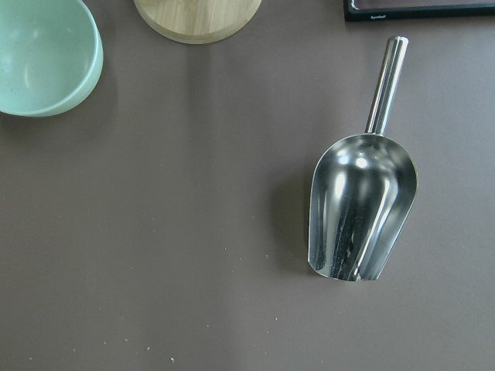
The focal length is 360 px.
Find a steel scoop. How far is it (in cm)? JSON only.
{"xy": [359, 209], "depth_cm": 35.3}
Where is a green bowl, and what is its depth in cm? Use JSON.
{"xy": [38, 53], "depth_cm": 38.8}
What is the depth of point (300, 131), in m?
0.383
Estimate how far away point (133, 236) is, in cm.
37.6
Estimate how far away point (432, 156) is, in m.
0.375
